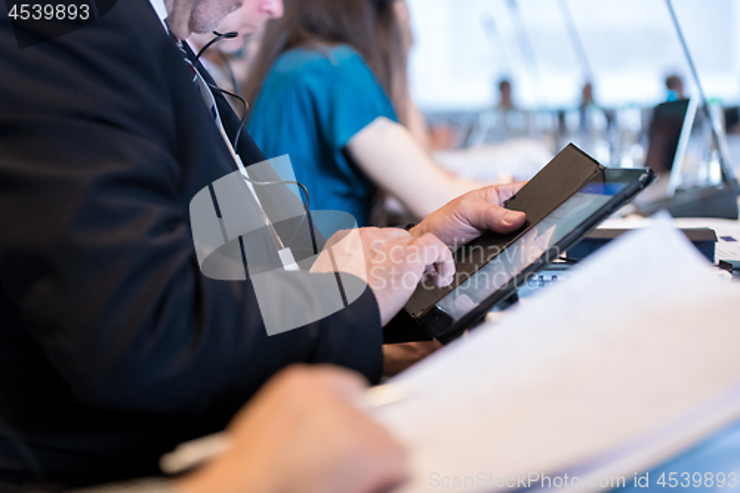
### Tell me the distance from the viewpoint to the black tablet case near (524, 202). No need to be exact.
24 inches

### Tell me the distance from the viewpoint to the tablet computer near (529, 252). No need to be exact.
22 inches

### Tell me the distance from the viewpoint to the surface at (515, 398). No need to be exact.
15 inches

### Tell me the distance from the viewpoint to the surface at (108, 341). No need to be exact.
17 inches

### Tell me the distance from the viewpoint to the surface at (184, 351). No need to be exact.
18 inches

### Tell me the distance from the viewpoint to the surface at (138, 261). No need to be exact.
17 inches

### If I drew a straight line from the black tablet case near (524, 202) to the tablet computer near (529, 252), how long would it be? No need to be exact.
3 inches

